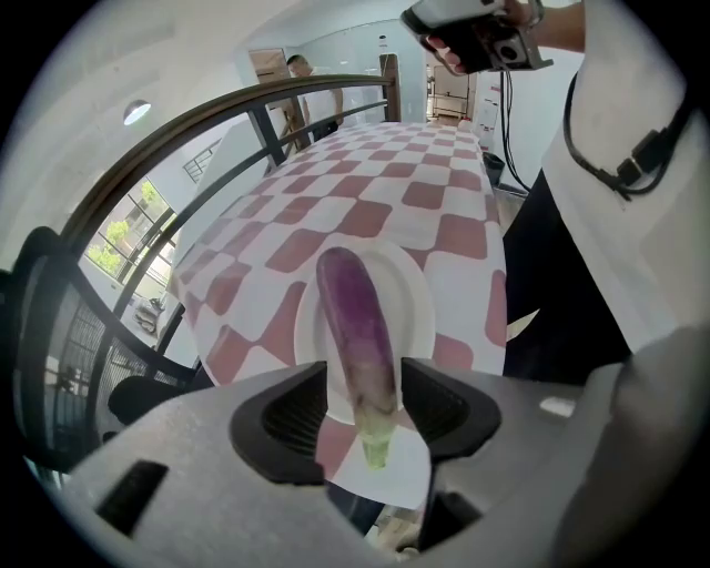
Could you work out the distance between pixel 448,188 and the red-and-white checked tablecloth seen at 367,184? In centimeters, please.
15.3 centimeters.
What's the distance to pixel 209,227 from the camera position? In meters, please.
0.336 meters.
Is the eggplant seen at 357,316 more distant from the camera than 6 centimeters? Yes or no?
Yes.
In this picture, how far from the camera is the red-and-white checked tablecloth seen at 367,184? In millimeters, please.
299 millimeters.
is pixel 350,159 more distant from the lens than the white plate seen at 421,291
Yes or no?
Yes.
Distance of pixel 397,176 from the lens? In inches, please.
11.8 inches.
